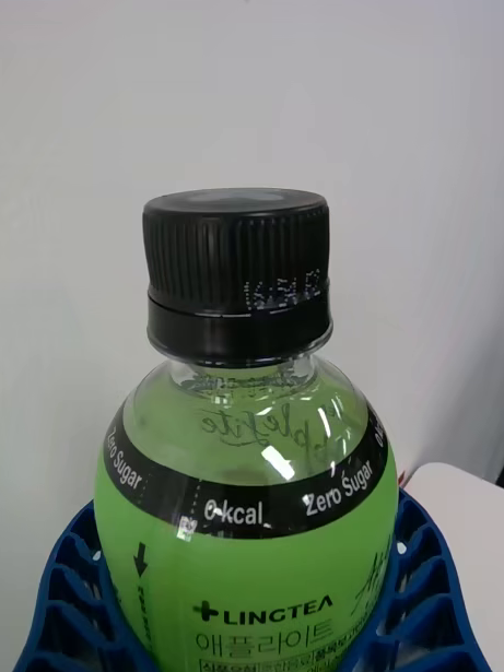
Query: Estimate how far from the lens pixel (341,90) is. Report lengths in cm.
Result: about 25.6 cm
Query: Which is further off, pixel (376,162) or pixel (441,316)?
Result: pixel (441,316)
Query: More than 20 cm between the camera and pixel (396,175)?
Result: yes
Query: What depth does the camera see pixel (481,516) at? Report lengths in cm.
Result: about 55.7 cm
